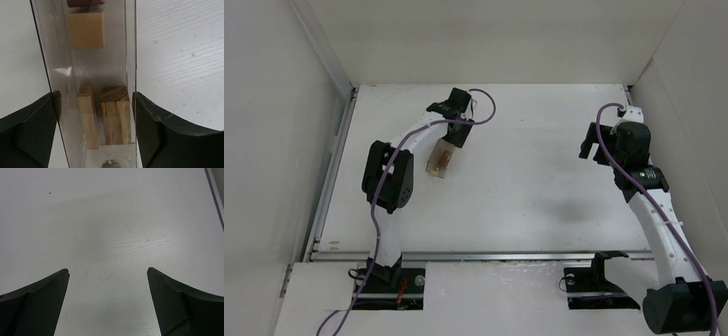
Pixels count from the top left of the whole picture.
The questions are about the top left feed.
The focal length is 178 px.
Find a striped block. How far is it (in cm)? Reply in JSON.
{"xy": [115, 116], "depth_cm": 15.9}
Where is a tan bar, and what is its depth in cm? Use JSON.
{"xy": [88, 116], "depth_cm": 16.8}
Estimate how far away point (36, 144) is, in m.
0.097
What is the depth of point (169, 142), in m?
0.069
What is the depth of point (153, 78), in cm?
19.6
